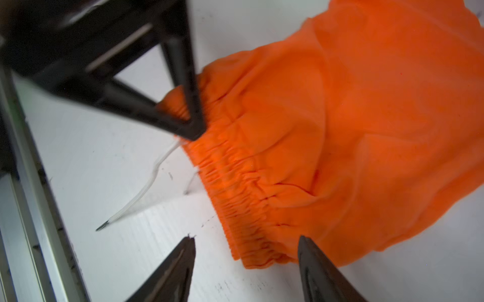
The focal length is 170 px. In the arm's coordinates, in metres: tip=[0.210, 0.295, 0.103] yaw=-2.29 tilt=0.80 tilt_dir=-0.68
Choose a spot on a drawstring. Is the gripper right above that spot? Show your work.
Drawstring: pixel (146, 188)
Going straight down, the gripper lands at: (245, 236)
Gap right in the image: about -0.117 m
Gap up in the image: about 0.042 m
Image right, in the arm's axes = (cos(yaw), sin(yaw)) = (cos(-2.29), sin(-2.29)) = (-0.659, -0.752)
Image up, in the arm's axes = (-sin(yaw), cos(yaw)) = (0.752, -0.659)
Move = gap right * image right + gap up * image up = -0.117 * (-0.659, -0.752) + 0.042 * (0.752, -0.659) = (0.109, 0.060) m
New position = tip + move = (0.210, 0.295) + (0.109, 0.060) = (0.319, 0.355) m
Distance to move = sqrt(0.109^2 + 0.060^2) = 0.124 m
Lined up (within 0.02 m)? 0.124 >= 0.02, so no
